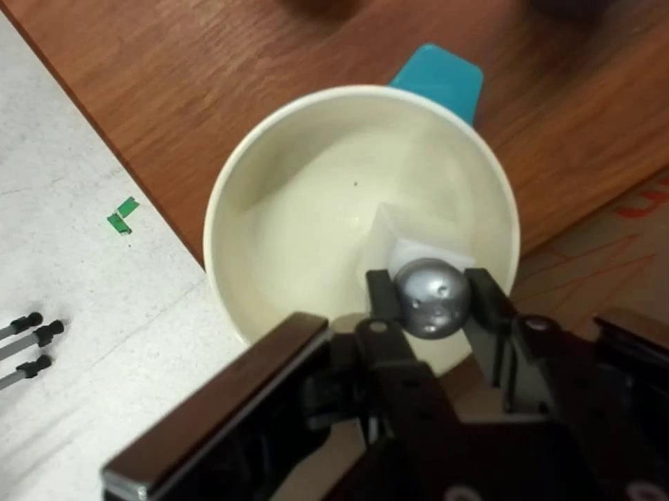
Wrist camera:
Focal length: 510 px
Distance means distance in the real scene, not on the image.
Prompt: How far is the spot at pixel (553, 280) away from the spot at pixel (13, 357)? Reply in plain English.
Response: The spot at pixel (553, 280) and the spot at pixel (13, 357) are 1124mm apart.

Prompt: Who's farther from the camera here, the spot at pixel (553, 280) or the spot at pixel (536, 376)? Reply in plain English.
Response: Looking at the spot at pixel (553, 280) and the spot at pixel (536, 376), the one further back is the spot at pixel (553, 280).

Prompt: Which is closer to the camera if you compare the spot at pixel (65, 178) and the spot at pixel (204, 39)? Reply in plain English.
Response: For the spot at pixel (65, 178) versus the spot at pixel (204, 39), closer to the camera is the spot at pixel (204, 39).

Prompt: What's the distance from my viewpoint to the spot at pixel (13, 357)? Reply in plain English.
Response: The distance from the camera to the spot at pixel (13, 357) comes out to 1050mm.

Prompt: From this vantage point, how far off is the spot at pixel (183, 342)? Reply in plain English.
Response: The spot at pixel (183, 342) sits 1061mm from the camera.

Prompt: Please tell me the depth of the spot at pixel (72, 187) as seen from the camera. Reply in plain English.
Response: In this image, the depth of the spot at pixel (72, 187) is roughly 993mm.

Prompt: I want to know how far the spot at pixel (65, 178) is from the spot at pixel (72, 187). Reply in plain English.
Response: The spot at pixel (65, 178) and the spot at pixel (72, 187) sit about 21mm from each other.

